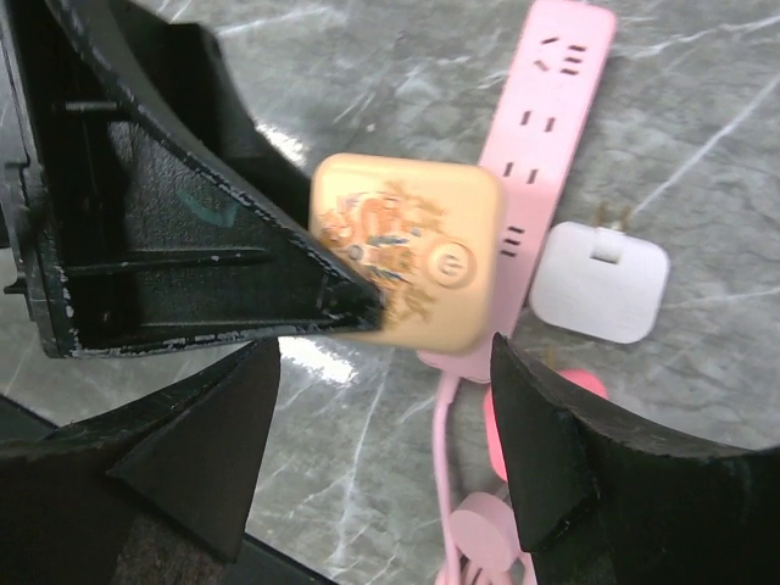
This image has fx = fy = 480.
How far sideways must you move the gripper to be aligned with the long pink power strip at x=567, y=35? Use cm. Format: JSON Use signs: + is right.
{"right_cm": 9.0}
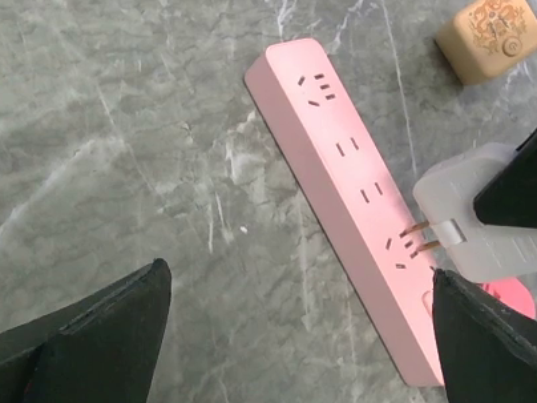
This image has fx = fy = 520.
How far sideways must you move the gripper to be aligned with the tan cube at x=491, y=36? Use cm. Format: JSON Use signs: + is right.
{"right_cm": 13.0}
